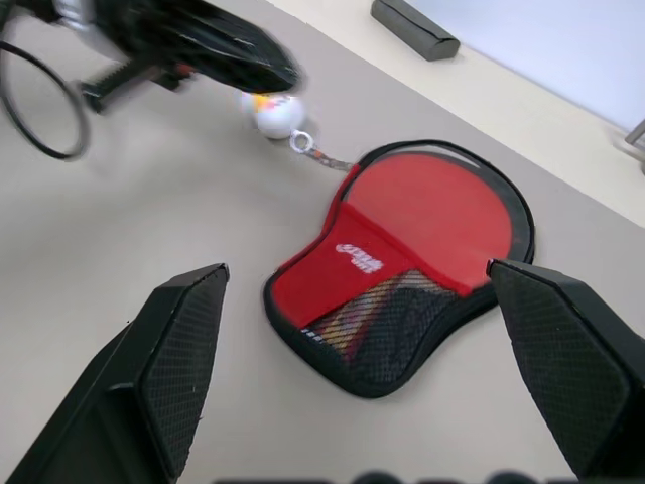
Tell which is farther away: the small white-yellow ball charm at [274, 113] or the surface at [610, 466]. The small white-yellow ball charm at [274, 113]
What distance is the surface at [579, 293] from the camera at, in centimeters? 7.6 centimeters
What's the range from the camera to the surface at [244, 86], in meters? 0.220 meters
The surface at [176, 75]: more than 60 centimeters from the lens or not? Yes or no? No
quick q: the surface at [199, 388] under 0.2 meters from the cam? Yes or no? Yes
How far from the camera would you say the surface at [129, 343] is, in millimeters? 66 millimeters
